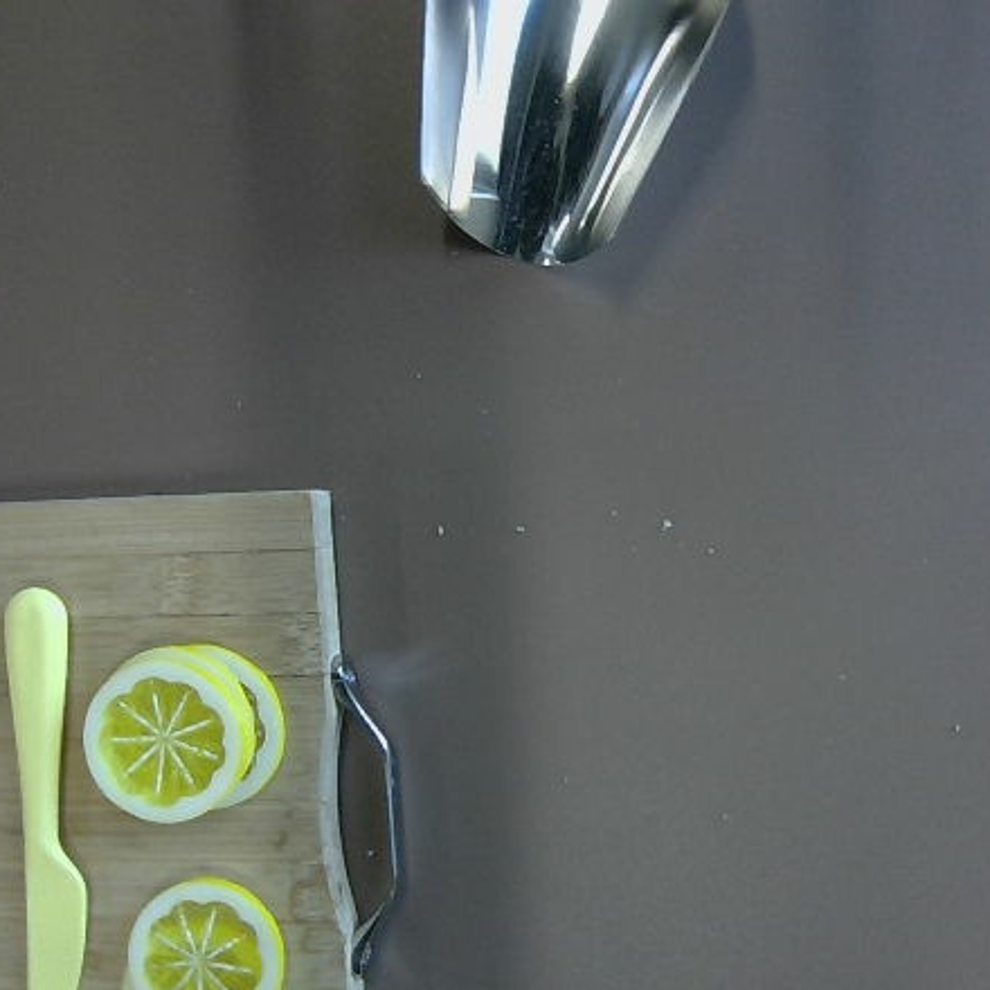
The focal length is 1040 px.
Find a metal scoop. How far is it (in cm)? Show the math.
Pixel: (561, 115)
Opposite edges: (419, 132), (667, 132)
Span in the image = 667 - 419 = 248 px
Physical span ≈ 8.1 cm
Depth = focal length · physical span / span in the image = 1040 · 8.1 / 248 = 34.0 cm
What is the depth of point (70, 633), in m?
0.38
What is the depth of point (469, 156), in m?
0.34
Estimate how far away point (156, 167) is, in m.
0.38
